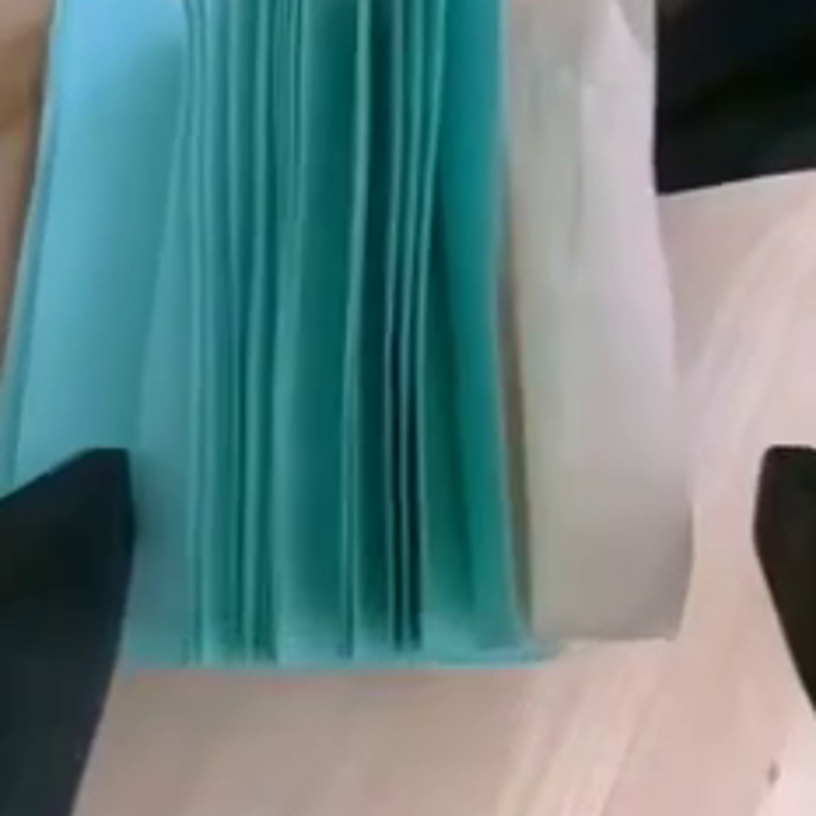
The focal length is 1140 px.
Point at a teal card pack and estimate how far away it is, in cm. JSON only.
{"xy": [253, 302], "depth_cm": 11.2}
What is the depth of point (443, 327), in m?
0.114
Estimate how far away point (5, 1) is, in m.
0.122
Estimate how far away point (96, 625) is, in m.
0.094
